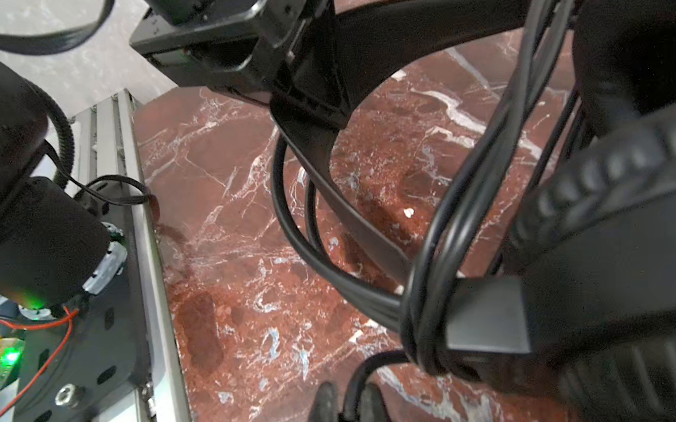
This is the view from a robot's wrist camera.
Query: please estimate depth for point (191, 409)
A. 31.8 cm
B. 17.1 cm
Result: B
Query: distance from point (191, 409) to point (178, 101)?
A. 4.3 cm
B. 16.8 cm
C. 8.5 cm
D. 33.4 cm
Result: D
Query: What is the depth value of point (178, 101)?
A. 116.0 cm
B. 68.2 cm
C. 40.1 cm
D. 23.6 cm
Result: C
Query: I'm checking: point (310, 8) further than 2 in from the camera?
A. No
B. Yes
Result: B
